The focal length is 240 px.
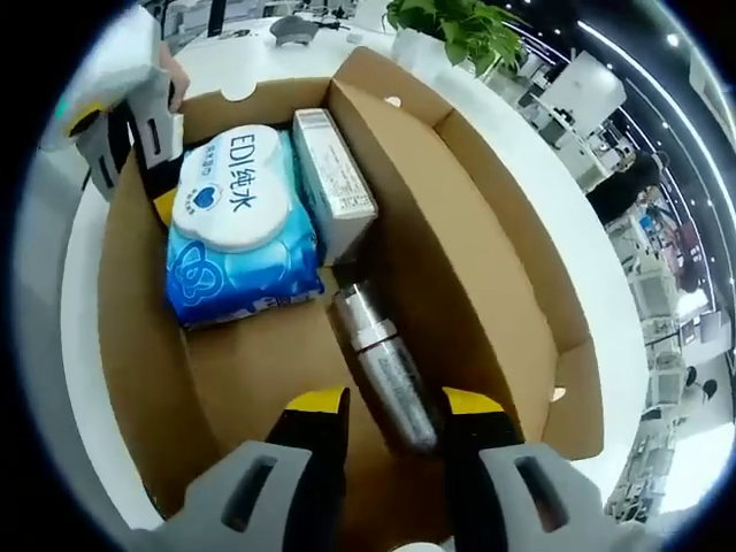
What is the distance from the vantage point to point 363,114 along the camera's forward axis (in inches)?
5.09

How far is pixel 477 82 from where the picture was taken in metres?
0.707

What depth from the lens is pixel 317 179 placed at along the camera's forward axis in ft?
0.421

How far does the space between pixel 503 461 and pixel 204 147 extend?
227mm

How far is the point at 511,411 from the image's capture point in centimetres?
8.8

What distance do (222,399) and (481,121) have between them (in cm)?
63.5

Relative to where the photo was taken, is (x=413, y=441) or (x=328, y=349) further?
(x=328, y=349)

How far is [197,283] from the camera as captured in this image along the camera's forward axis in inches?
3.74

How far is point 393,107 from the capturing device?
0.188 meters

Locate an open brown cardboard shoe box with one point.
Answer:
(483, 219)

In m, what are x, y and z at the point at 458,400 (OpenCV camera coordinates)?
(0.029, 0.050, 0.089)

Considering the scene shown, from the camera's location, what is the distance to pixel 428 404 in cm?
13.2

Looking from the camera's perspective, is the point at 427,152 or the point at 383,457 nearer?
the point at 383,457

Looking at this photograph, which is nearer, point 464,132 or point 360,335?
point 360,335

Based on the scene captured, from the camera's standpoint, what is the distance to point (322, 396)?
0.088 metres

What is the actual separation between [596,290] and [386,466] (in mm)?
486

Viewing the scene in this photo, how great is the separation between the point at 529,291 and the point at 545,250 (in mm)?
46

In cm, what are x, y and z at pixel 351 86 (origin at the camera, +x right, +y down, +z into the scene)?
(-3.0, -16.1, 15.1)
